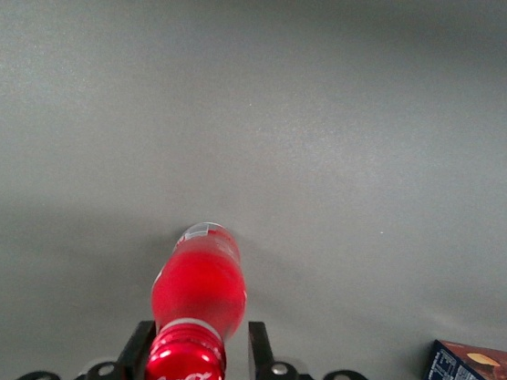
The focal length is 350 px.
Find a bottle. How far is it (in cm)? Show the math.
Pixel: (198, 301)
Endpoints: (154, 315), (239, 322)
Apparent size = sqrt((239 - 154)^2 + (322 - 315)^2) = 85 px
True size: about 3.9 cm
Distance = focal length * true size / apparent size = 350 * 3.9 / 85 = 16.1 cm
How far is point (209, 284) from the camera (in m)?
0.161
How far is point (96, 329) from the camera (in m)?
0.302
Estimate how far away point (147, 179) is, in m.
0.279
